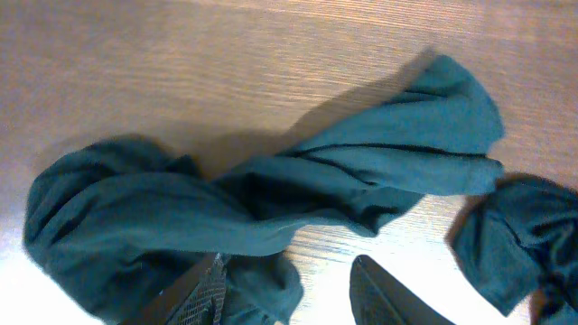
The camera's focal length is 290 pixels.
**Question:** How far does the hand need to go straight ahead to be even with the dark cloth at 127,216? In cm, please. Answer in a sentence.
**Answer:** The approach depth from the fingertips to the dark cloth at 127,216 is about 13.7cm.

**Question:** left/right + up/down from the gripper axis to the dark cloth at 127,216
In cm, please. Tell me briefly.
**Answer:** The gripper should go 13.8cm to the left and 7.6cm down.

